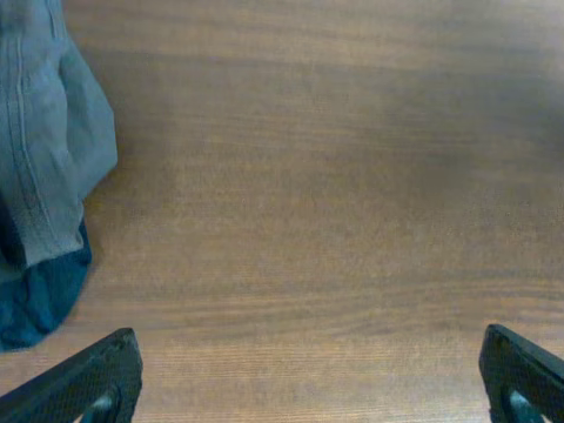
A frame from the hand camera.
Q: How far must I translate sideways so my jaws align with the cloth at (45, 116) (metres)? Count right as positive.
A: -0.181
